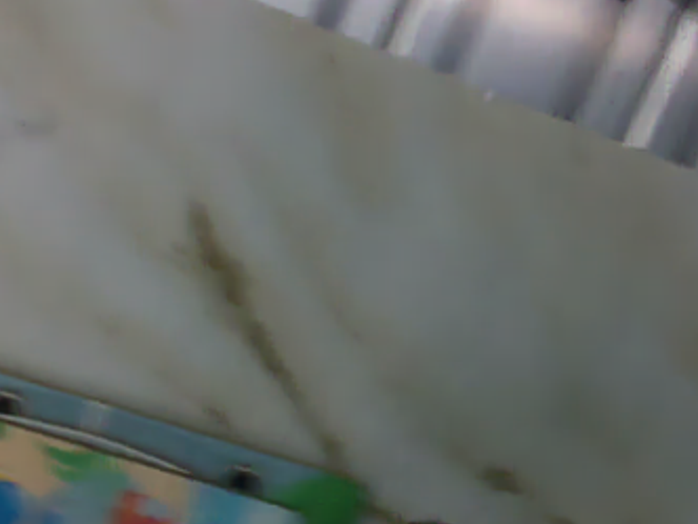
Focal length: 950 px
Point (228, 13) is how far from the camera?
approx. 28.7 cm
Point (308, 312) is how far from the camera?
approx. 28.7 cm
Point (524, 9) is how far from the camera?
approx. 29.0 cm
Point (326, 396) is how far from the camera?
approx. 28.7 cm
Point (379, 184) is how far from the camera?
approx. 28.7 cm
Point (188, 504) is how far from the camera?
approx. 28.3 cm
